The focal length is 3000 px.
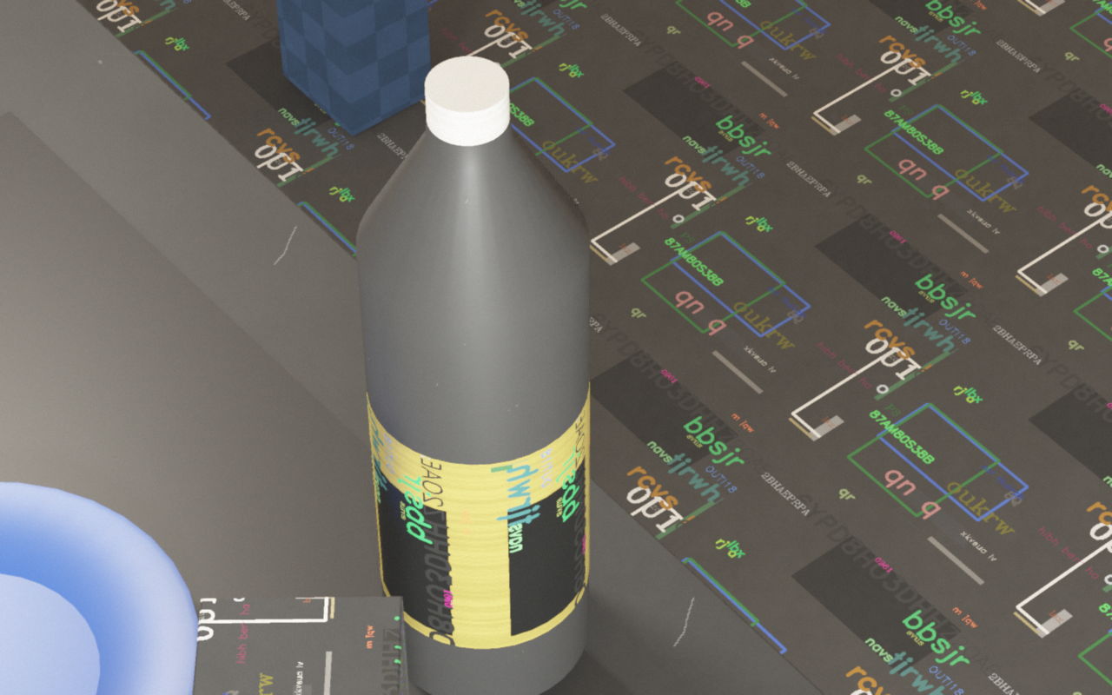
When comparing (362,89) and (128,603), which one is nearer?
(128,603)

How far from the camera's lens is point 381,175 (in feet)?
8.995

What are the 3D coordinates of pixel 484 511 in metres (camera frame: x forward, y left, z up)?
(1.172, 0.028, -0.064)

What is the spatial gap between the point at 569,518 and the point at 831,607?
3.996 ft

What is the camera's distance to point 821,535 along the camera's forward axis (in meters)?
2.446

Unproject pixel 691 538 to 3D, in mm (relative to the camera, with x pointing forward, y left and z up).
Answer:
(2445, -110, -155)

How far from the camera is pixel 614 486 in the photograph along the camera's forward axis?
2.483 meters

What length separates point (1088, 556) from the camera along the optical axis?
2.429m

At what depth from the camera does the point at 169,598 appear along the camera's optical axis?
128.9cm

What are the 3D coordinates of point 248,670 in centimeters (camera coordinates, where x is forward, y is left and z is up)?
(102.6, 10.5, -11.0)

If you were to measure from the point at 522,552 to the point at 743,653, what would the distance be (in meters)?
0.138

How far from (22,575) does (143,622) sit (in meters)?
0.065

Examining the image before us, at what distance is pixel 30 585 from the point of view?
1306mm

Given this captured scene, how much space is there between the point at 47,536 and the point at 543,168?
1.104ft

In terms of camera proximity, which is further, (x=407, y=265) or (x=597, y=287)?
(x=597, y=287)

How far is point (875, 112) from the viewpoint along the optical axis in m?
2.796

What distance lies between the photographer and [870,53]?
285.4 cm

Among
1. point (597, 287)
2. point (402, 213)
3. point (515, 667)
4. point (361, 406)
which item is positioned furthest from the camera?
point (597, 287)

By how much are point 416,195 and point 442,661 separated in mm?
245

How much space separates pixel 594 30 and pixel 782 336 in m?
0.436

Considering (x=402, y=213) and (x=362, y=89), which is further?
(x=362, y=89)

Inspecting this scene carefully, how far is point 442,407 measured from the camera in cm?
113.1

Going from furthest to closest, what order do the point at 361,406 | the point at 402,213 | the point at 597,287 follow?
the point at 597,287
the point at 361,406
the point at 402,213
